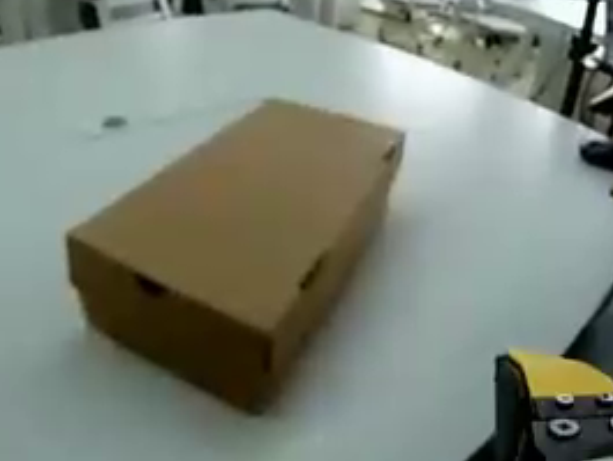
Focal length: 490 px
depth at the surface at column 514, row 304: 0.415 m
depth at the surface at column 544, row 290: 0.431 m
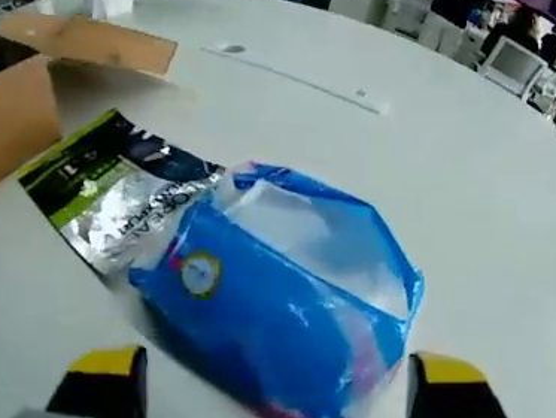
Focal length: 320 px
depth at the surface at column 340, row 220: 0.129 m
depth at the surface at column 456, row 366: 0.085 m
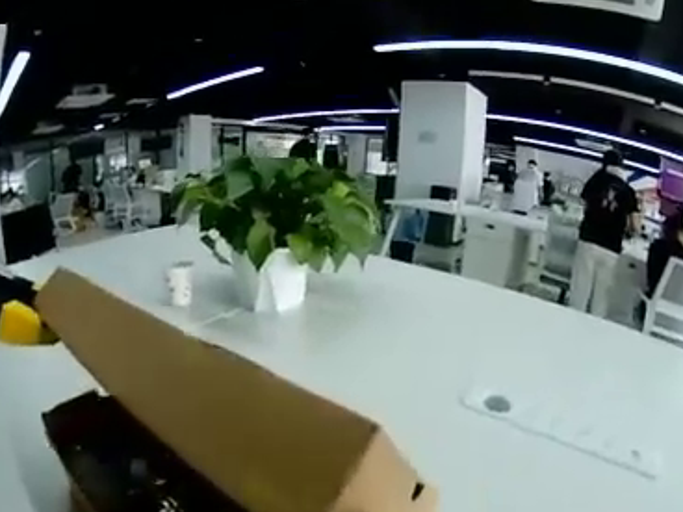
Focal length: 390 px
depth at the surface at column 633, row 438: 0.375 m
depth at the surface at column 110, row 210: 5.147 m
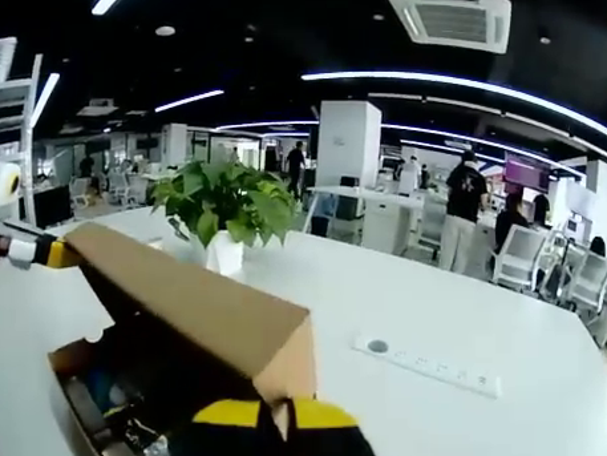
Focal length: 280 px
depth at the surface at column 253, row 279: 0.699 m
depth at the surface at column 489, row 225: 2.349 m
